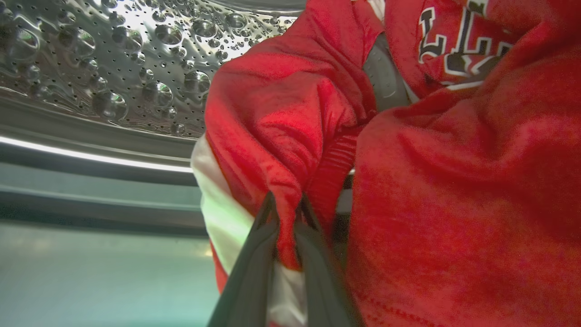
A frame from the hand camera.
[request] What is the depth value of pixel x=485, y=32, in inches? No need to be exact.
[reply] around 5 in
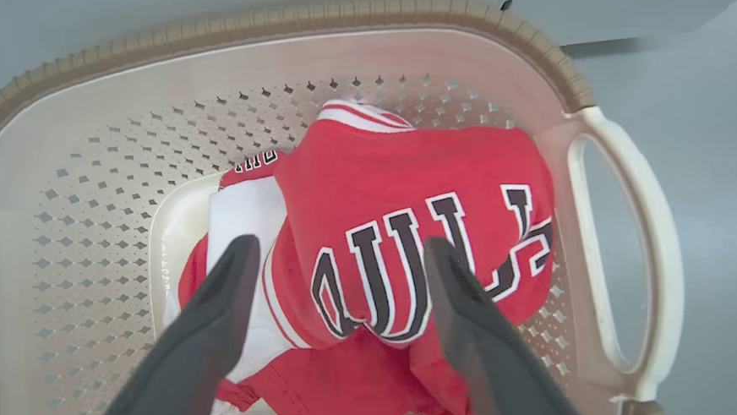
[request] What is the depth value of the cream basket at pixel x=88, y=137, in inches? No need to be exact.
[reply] around 8 in
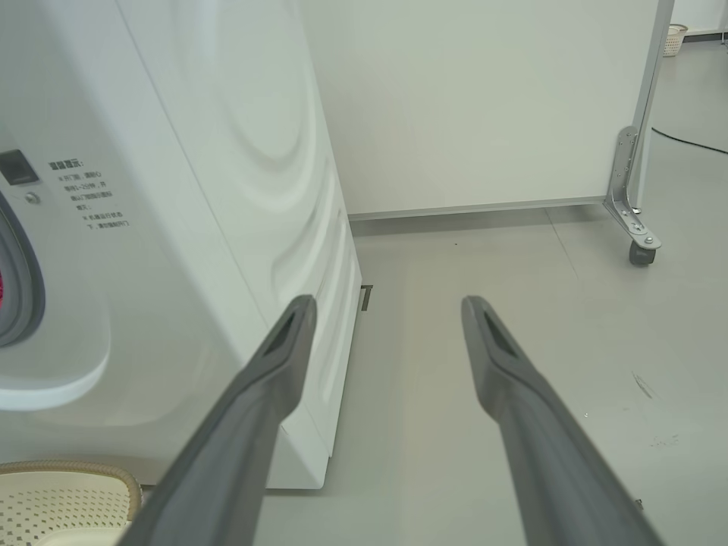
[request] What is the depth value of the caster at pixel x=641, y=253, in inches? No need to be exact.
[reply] around 30 in
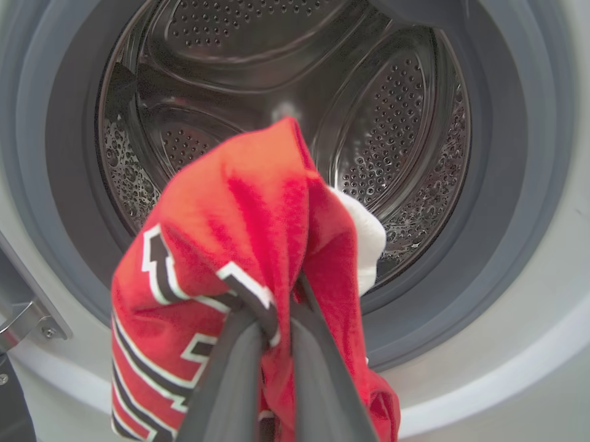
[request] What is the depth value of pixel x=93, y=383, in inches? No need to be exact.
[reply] around 10 in
